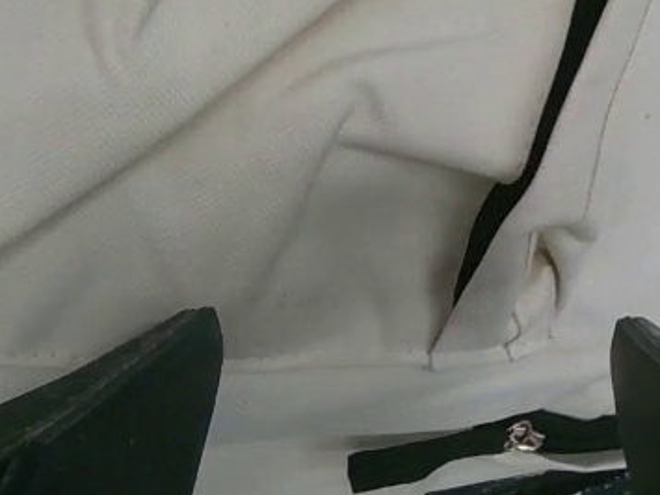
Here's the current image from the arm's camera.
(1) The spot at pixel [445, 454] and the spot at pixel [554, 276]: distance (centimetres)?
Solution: It comes to 6.4 cm.
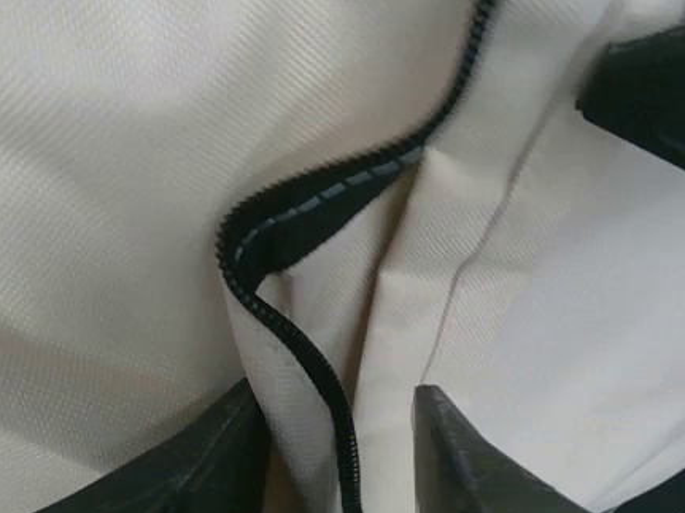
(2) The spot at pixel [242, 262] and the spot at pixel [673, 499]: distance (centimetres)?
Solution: It comes to 38.8 cm.
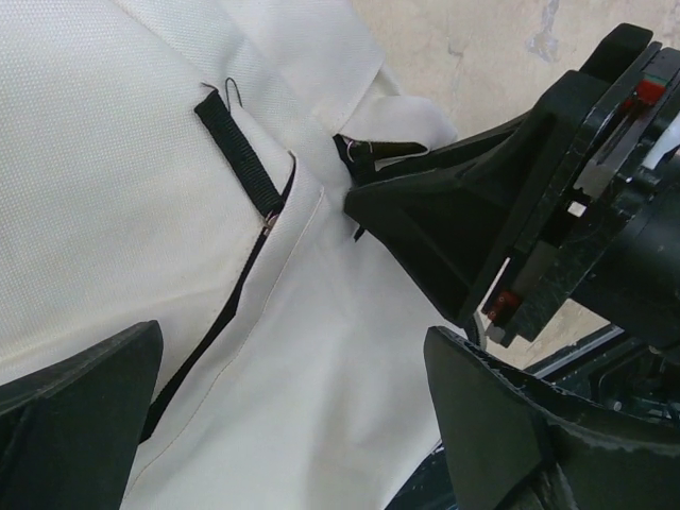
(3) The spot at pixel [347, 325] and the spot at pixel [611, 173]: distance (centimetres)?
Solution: It comes to 17.0 cm.
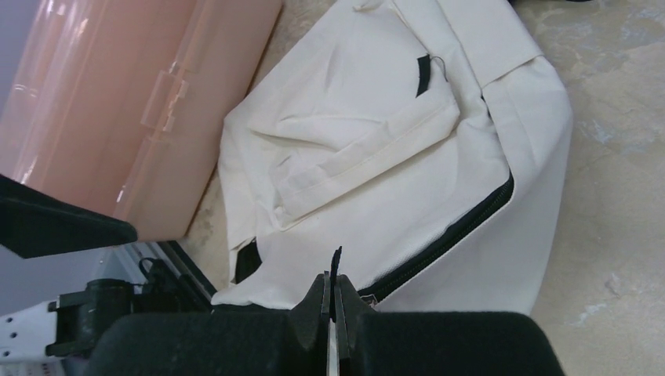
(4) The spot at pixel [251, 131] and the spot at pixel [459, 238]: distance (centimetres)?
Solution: It comes to 32.5 cm.
